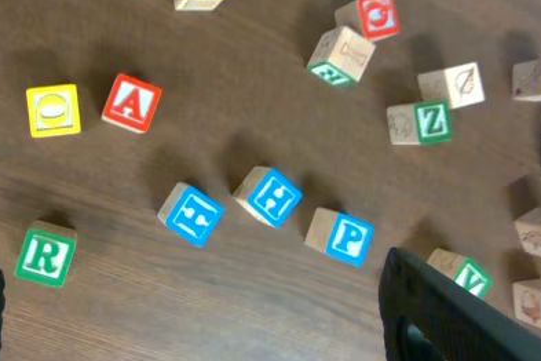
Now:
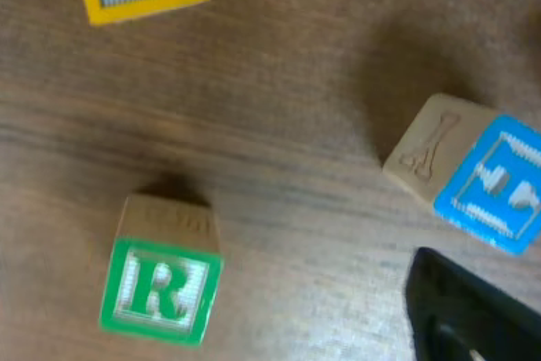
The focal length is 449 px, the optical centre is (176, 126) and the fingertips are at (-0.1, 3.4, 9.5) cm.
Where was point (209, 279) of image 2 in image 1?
[68, 252]
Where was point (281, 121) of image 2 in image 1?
[112, 189]
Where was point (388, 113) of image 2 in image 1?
[160, 189]
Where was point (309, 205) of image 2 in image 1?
[123, 232]
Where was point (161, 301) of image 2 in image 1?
[45, 262]
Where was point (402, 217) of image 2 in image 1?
[167, 240]
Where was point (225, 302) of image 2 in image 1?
[79, 284]
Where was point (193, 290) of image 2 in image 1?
[60, 257]
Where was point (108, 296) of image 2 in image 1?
[20, 260]
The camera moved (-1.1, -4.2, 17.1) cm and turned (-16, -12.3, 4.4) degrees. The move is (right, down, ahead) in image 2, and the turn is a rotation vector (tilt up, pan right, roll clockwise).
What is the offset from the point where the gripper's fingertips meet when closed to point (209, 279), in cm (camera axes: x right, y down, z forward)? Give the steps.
Same point in image 1: (68, 252)
Lens distortion: small
Corrected for the turn = (68, 252) rotated by (16, 12.3, -4.4) degrees = (174, 125)
Shift in y = 125 - 279 = -154 px
Pixels from centre = 125 - 126 = -1 px
Depth = (focal length · move down - pixels from centre · move ahead) / shift = (449 · (-4.2) - (-1) · 17.1) / (-154) = (-1885.8 - (-17.1)) / (-154) = -1868.7 / (-154) = 12.1 cm
Right of the camera = (x - centre x) · depth / focal length = (209 - 176) · 12.1 / 449 = 0.9 cm
Down from the camera = (y - centre y) · depth / focal length = (279 - 126) · 12.1 / 449 = 4.1 cm
Offset = (right, down, depth) - fingertips = (0.9, 4.1, 12.1) - (-0.1, 3.4, 9.5) = (1.0, 0.7, 2.6) cm
Would the fingertips close on that exact spot? no
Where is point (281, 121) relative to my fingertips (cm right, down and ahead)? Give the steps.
Same point in image 1: (112, 189)
Lens distortion: small
Corrected for the turn = (112, 189) rotated by (16, 12.3, -4.4) degrees = (210, 63)
Shift in x = 210 - 281 = -71 px
Pixels from centre = 210 - 176 = 34 px
Depth = (focal length · move right - pixels from centre · move ahead) / shift = (449 · (-1.1) - 34 · 17.1) / (-71) = (-493.9 - 581.4) / (-71) = -1075.3 / (-71) = 15.1 cm
Right of the camera = (x - centre x) · depth / focal length = (281 - 176) · 15.1 / 449 = 3.5 cm
Down from the camera = (y - centre y) · depth / focal length = (121 - 126) · 15.1 / 449 = -0.2 cm
Offset = (right, down, depth) - fingertips = (3.5, -0.2, 15.1) - (-0.1, 3.4, 9.5) = (3.6, -3.6, 5.6) cm
Would the fingertips close on that exact spot? no
